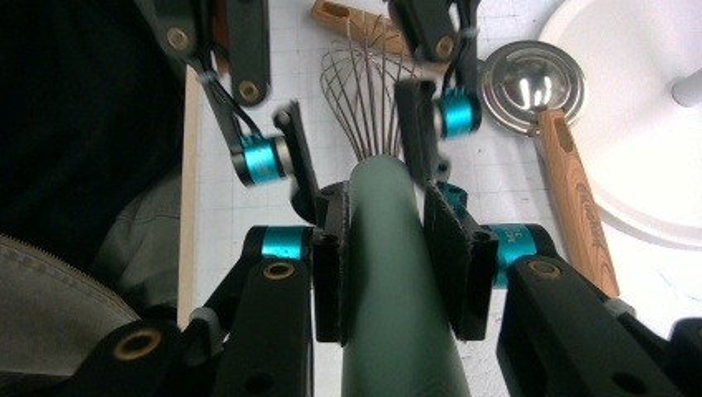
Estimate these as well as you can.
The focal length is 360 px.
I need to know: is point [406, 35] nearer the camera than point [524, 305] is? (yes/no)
No.
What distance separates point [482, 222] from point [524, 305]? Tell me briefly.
roughly 7.2 inches
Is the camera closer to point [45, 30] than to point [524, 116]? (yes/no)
No.
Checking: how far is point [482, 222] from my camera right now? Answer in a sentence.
I'd say 9.4 inches.
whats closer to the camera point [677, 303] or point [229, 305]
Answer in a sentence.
Point [229, 305] is closer.
